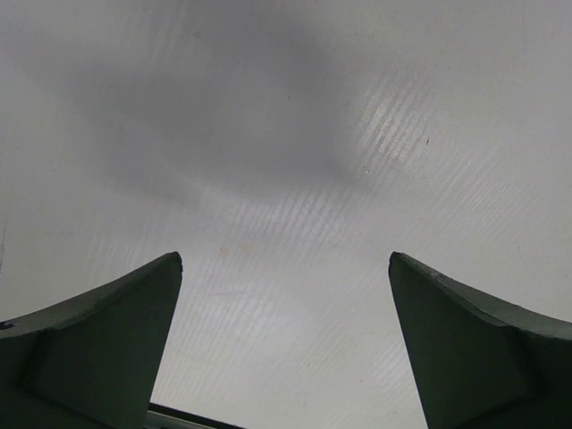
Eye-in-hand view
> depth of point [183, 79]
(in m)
0.149 meters.
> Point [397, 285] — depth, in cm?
13.9 centimeters.
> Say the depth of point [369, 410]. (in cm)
25.6 centimeters.
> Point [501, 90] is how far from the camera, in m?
0.154 meters.
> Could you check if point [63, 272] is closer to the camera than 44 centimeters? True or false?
True.
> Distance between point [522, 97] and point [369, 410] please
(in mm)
222 millimeters.
